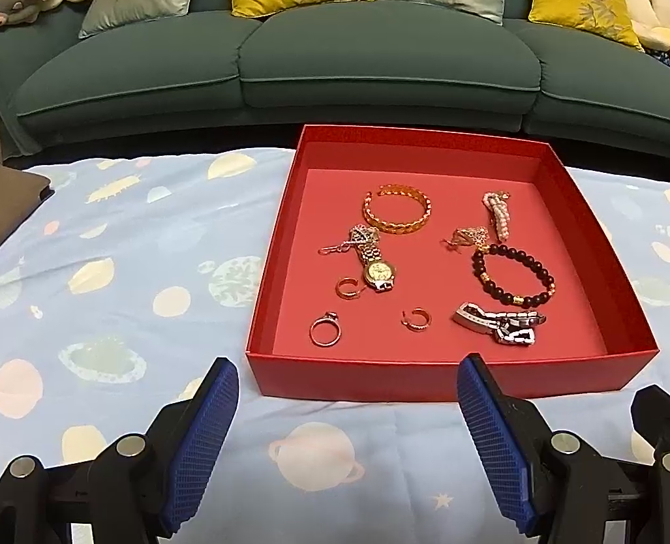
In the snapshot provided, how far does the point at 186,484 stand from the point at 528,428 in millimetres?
76

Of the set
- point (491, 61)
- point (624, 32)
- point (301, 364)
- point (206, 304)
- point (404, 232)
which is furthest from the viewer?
point (624, 32)

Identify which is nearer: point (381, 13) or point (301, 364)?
point (301, 364)

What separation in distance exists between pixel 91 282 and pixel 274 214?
0.165 m

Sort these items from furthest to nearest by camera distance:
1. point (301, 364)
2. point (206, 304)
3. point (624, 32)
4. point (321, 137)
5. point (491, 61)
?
point (624, 32) > point (491, 61) > point (321, 137) > point (206, 304) > point (301, 364)

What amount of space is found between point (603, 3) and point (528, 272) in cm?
124.6

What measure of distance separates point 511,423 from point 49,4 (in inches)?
57.99

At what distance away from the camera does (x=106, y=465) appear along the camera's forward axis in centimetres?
6.6

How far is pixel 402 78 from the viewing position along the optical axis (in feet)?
2.579

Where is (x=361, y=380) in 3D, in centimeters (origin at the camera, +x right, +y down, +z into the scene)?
(1.3, 5.5, 20.1)

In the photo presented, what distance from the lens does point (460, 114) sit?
2.843ft

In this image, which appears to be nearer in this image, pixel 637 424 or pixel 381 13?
pixel 637 424

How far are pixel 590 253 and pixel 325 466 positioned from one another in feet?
0.797

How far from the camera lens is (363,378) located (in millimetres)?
199

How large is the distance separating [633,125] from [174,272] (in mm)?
1081

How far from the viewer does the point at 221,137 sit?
3.362 ft

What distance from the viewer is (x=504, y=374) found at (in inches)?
7.56

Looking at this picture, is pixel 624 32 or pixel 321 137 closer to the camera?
pixel 321 137

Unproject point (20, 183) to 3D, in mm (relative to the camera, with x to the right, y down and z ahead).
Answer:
(-377, -102, 367)

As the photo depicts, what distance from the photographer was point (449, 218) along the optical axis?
333 mm

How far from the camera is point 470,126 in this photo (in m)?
0.899

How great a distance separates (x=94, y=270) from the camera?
0.293 m

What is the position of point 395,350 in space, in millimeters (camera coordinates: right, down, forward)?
(38, 49, 247)
